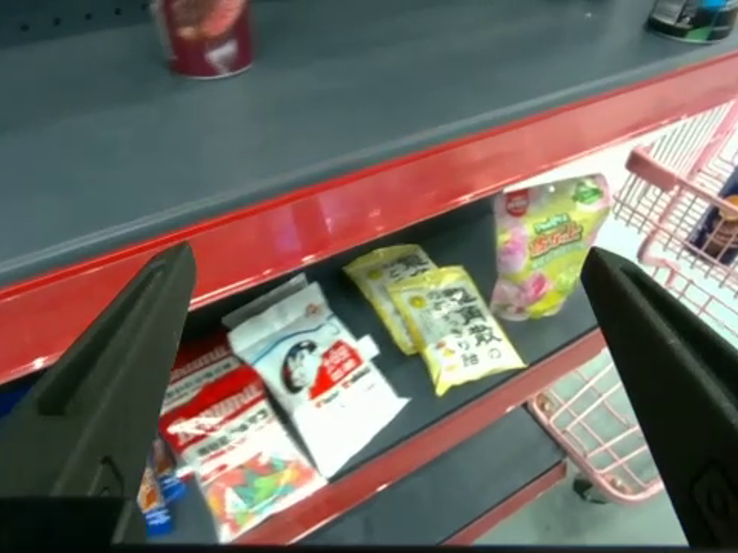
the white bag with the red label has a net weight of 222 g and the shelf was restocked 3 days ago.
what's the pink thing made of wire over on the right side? a shopping cart
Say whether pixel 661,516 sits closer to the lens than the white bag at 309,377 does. Nope.
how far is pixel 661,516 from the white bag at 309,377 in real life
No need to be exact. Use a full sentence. A string stretched from the white bag at 309,377 to pixel 661,516 would measure 898 millimetres.
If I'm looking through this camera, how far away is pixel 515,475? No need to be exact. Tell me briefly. The image puts pixel 515,475 at a depth of 1003 millimetres.
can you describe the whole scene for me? a gripper with two dark fingers is reaching toward a dark grey store shelf with red edges. bagged snacks in white, yellow, red and pink-green packaging sit on the lower shelf, and a couple of cans are on the shelf above. a pink wire shopping cart stands on the floor to the right.
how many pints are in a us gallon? 8 pints
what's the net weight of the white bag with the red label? 222 g
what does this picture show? a robot gripper in front of red-edged store shelves holding bagged snacks and cans, with a pink shopping cart off to the side.
